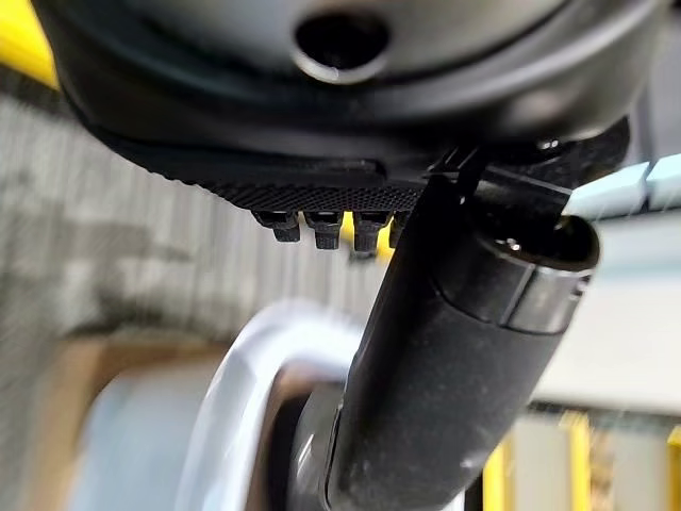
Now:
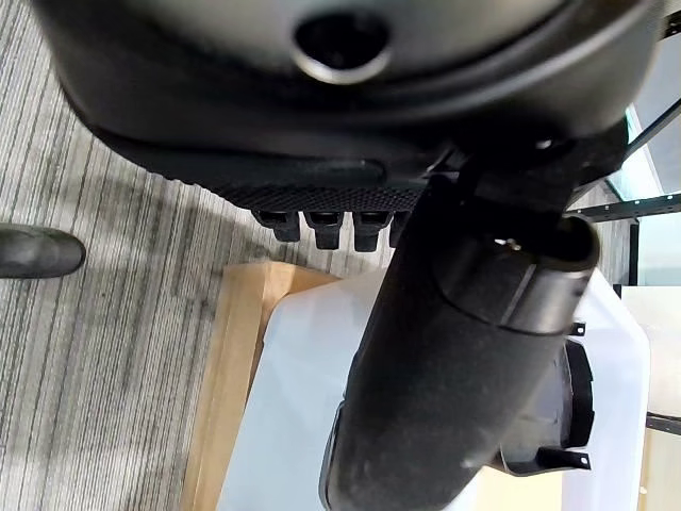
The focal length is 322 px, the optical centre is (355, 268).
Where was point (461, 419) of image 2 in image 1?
on the gripper
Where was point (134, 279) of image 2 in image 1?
out of view
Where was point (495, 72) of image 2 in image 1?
on the gripper
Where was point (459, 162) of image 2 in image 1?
on the gripper
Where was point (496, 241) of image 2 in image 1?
on the gripper
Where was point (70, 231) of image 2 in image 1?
out of view
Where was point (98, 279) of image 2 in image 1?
out of view
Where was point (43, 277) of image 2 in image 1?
out of view
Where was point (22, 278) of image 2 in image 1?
out of view
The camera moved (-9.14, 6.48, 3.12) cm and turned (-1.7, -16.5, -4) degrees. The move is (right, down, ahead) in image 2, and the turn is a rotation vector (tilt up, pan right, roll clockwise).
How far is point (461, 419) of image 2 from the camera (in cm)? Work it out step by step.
Match in image 1: it moves with the camera, so can't triangulate
Estimated depth ≈ 6.2 cm
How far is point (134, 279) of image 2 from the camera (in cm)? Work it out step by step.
Match in image 1: out of view, so can't triangulate
Estimated depth ≈ 44.7 cm
